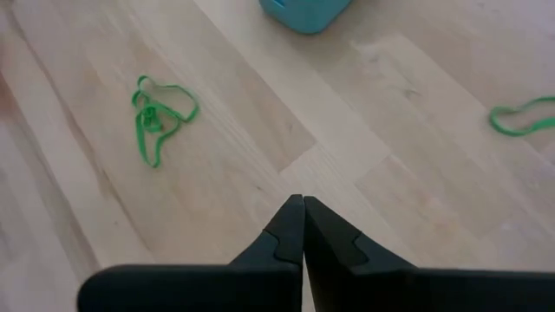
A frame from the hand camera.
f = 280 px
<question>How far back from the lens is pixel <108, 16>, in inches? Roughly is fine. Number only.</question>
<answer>13</answer>
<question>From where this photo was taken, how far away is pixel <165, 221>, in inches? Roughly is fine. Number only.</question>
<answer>10</answer>
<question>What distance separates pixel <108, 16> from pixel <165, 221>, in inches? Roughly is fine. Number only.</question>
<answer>10</answer>
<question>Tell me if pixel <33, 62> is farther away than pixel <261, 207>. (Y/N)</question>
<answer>Y.</answer>
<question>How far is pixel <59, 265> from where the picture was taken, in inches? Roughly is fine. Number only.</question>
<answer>11</answer>
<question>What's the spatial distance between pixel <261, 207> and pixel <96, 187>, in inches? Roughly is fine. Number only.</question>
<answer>7</answer>
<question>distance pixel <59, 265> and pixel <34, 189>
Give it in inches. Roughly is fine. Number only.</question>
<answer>3</answer>
